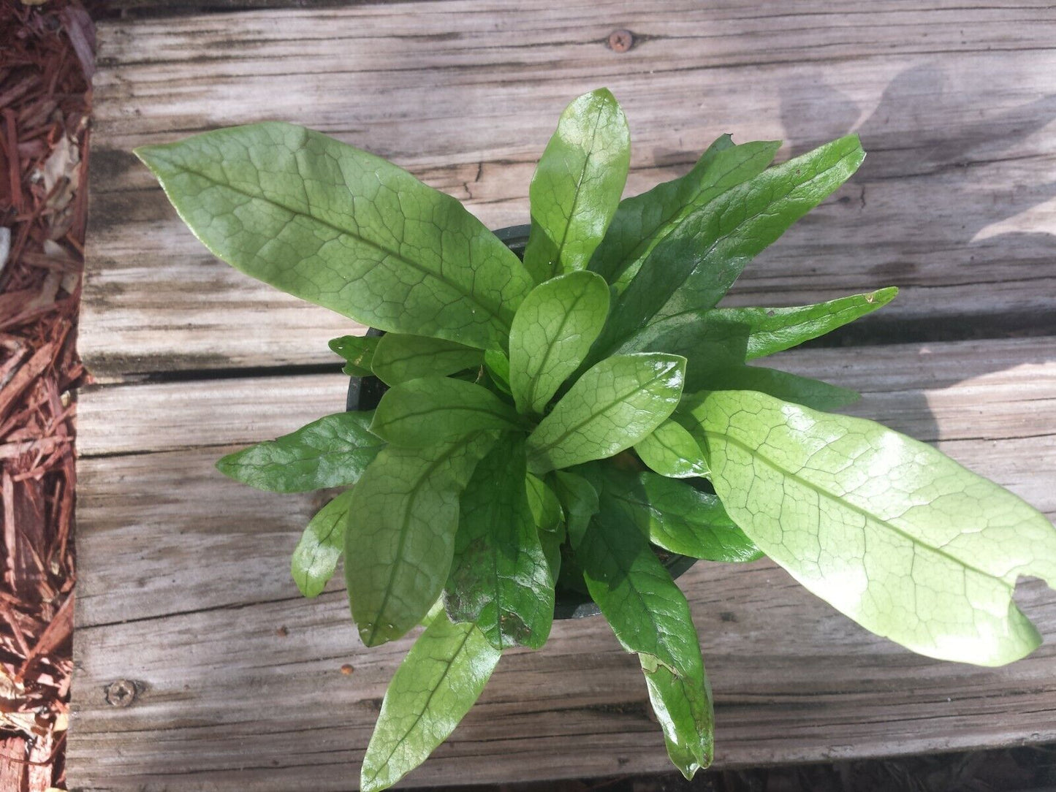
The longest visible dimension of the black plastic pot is 4.8 inches.
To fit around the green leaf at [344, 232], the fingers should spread 1.6 inches.
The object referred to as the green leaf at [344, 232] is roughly 4.1 inches long.
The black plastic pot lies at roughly 13.0 inches from the camera.
